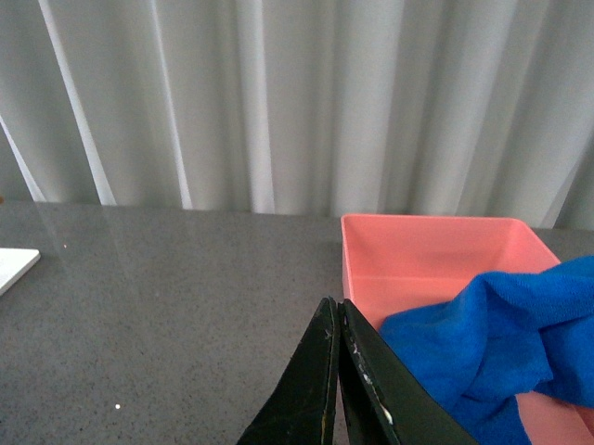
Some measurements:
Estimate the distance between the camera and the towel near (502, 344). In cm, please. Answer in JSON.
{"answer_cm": 38.6}

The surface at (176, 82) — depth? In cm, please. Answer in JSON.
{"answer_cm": 58.2}

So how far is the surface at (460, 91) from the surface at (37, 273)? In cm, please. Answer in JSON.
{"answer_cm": 69.6}

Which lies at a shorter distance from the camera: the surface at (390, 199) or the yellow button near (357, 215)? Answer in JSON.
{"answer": null}

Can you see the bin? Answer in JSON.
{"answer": true}

